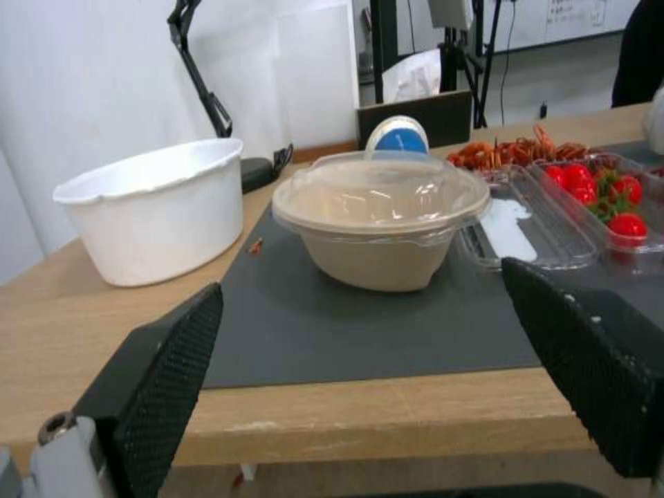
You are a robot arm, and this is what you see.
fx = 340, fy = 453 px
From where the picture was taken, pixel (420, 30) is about 244.6 centimetres away.
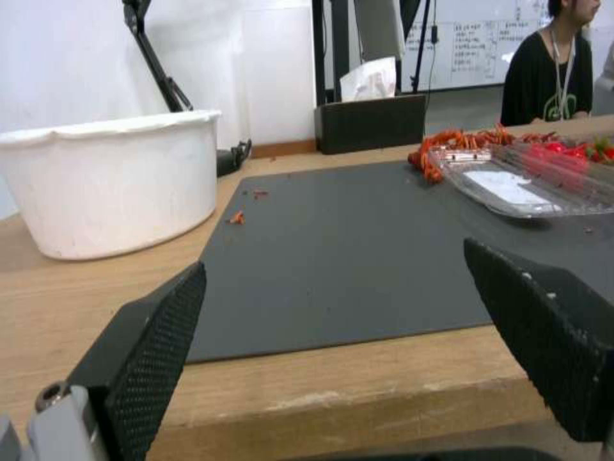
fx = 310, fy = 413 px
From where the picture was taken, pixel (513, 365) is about 13.9 centimetres away.
